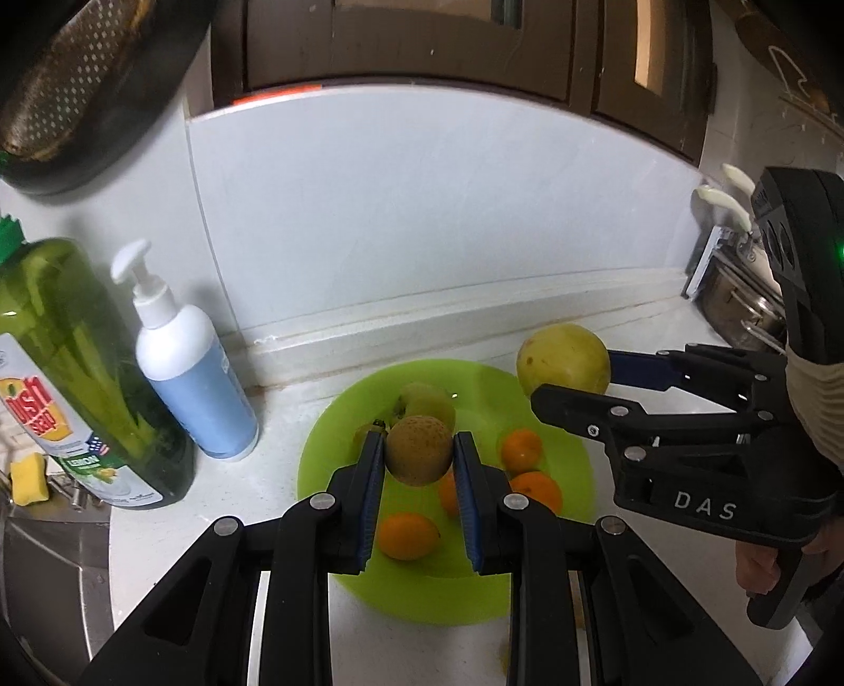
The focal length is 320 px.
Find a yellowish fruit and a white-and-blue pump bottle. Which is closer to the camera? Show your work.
Yellowish fruit: pixel (428, 401), depth: about 22.9 cm
White-and-blue pump bottle: pixel (193, 370), depth: about 16.3 cm
Compare the depths: 16.3 < 22.9
Closer to the camera: white-and-blue pump bottle
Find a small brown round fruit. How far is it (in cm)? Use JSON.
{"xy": [420, 450], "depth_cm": 10.8}
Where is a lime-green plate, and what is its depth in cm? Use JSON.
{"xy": [338, 438], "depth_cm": 24.1}
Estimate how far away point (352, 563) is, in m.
0.065
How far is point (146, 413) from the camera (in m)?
0.168
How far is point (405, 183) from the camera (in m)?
0.225
